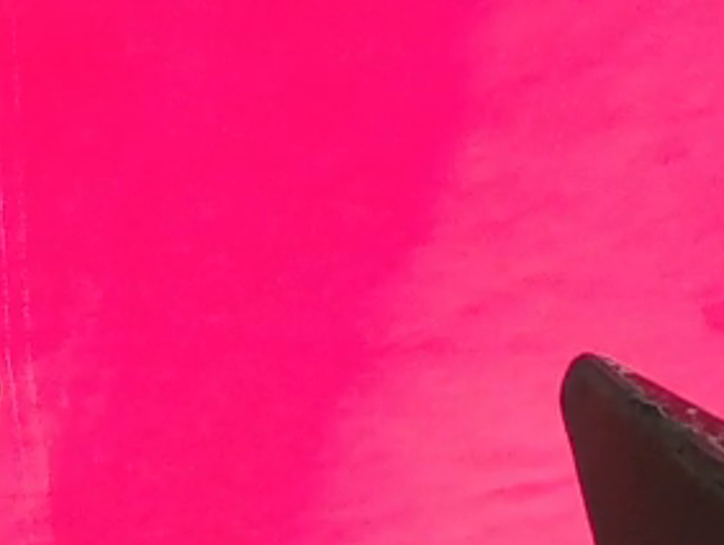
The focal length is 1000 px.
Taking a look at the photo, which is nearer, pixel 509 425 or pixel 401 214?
pixel 401 214

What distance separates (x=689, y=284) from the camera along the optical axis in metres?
0.39

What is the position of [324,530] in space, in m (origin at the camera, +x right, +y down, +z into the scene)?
(-0.015, 0.097, 0.378)

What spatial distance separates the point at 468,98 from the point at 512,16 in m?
0.03

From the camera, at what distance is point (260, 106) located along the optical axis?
31.3 centimetres

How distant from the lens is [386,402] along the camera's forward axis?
0.37 m

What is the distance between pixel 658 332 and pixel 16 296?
0.24 m

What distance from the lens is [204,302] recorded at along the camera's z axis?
328 millimetres

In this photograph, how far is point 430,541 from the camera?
0.40m

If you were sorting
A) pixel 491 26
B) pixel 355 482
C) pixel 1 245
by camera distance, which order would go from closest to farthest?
pixel 1 245 → pixel 491 26 → pixel 355 482

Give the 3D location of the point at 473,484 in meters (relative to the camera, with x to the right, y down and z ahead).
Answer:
(0.043, 0.082, 0.395)

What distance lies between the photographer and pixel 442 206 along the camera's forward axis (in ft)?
1.14

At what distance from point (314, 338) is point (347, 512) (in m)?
0.07

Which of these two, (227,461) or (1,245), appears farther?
(227,461)

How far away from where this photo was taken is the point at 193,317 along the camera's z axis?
328 millimetres

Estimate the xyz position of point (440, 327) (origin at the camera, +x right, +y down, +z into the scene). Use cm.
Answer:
(2.7, 2.0, 36.4)

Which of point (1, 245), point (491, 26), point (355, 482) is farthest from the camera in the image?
point (355, 482)

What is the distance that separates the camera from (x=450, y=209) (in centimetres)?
34.9

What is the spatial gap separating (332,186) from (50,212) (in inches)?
3.59

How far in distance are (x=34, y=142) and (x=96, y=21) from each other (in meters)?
0.04

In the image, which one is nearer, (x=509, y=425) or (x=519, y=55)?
(x=519, y=55)

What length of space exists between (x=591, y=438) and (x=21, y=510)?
24.3cm

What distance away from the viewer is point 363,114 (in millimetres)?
326
